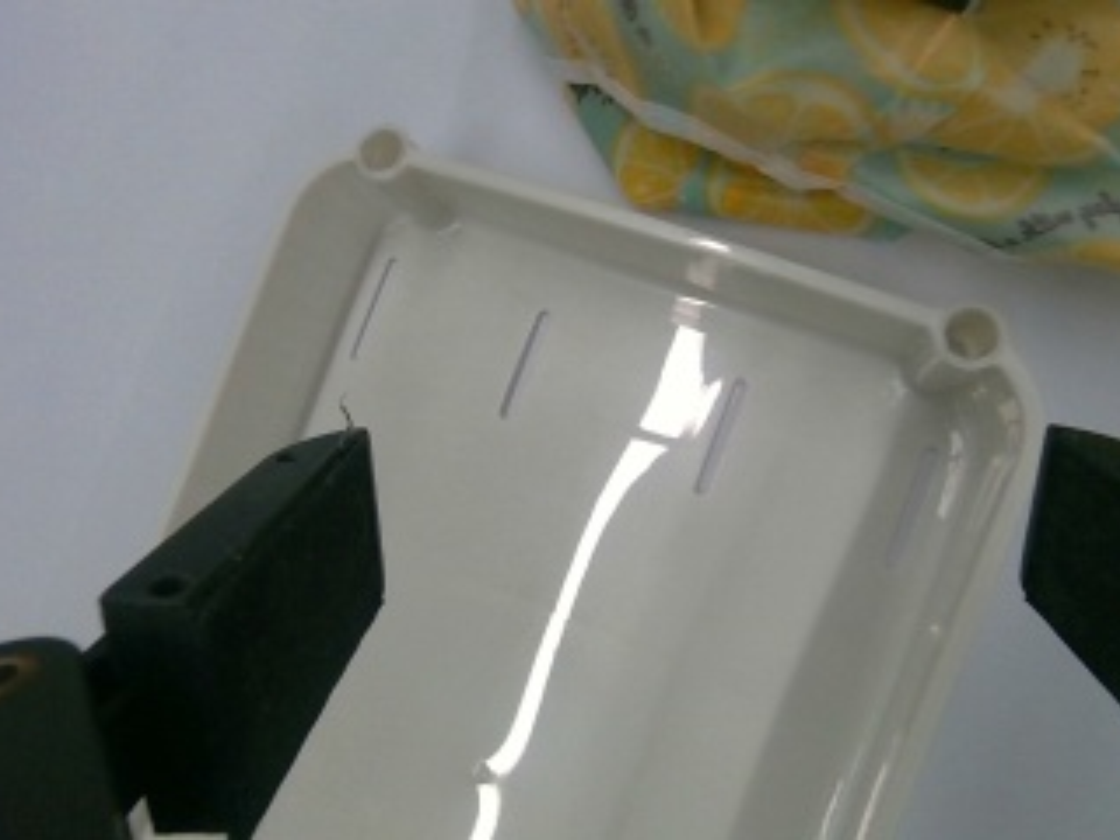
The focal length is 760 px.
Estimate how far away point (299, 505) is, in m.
0.077
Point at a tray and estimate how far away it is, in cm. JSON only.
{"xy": [666, 264], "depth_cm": 21.1}
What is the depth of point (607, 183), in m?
0.236
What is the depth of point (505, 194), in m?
0.203
